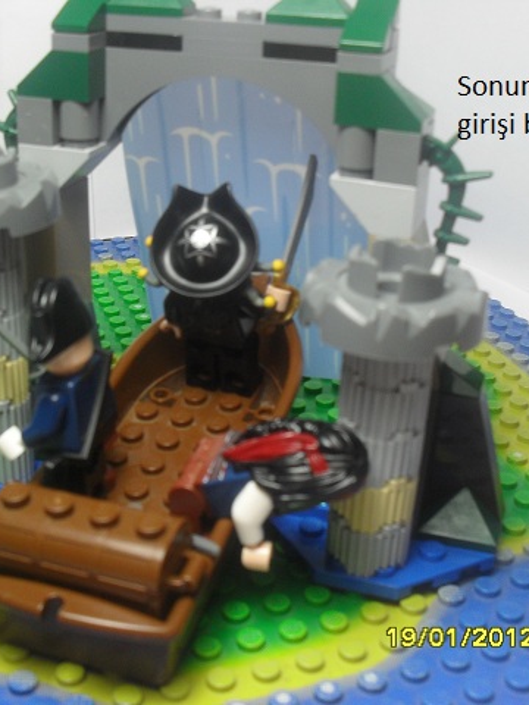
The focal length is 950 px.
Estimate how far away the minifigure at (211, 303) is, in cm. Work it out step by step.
Endpoints: (186, 187), (237, 393)
Physical size ≈ 4.6 cm
Size in pixels = √((237 - 186)² + (393 - 187)²) = 212 px
Distance from the camera = focal length × physical size / size in pixels = 950 × 4.6 / 212 = 20.6 cm
